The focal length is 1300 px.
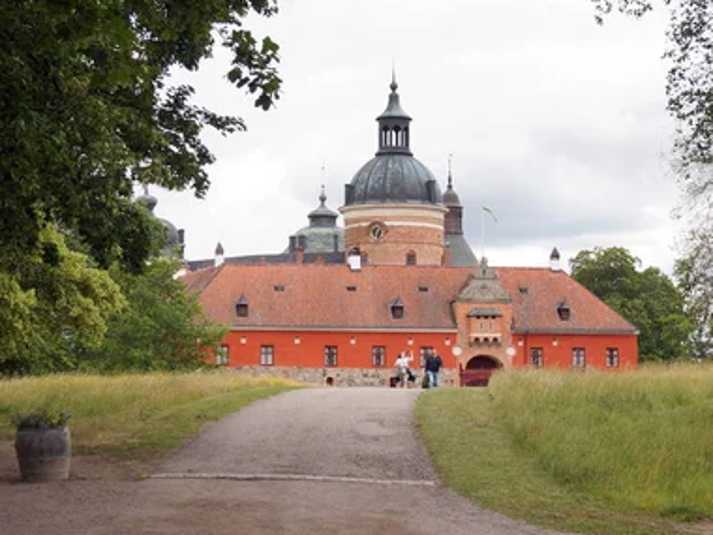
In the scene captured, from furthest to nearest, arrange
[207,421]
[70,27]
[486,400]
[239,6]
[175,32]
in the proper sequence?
[486,400]
[207,421]
[239,6]
[175,32]
[70,27]

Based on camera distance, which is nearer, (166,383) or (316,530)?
(316,530)

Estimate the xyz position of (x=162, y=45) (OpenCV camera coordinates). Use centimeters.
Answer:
(-273, -311, 1839)

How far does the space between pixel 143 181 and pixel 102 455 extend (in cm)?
430

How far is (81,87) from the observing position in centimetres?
1569

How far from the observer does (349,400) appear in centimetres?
2976

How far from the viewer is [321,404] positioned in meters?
28.3

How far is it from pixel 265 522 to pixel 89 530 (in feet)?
6.24

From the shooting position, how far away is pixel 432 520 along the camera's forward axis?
14.6 meters

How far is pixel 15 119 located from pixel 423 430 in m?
12.8

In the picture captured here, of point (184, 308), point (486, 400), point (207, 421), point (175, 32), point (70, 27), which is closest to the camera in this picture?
point (70, 27)

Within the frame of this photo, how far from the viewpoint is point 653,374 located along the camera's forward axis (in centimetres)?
2628

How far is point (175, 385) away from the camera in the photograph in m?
29.8

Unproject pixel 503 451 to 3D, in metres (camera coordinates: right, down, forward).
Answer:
(2.27, 2.83, 19.99)

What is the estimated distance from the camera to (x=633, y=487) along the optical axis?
16865mm

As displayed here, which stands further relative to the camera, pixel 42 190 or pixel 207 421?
pixel 207 421

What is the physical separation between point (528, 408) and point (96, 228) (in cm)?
849

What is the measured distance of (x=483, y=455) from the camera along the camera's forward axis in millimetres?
19628

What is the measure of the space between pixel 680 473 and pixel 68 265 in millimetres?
22069

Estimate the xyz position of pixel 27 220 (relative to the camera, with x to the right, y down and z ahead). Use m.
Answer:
(-3.45, -0.49, 13.75)

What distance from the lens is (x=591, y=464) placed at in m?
17.7

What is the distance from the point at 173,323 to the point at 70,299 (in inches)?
1027

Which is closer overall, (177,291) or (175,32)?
(175,32)
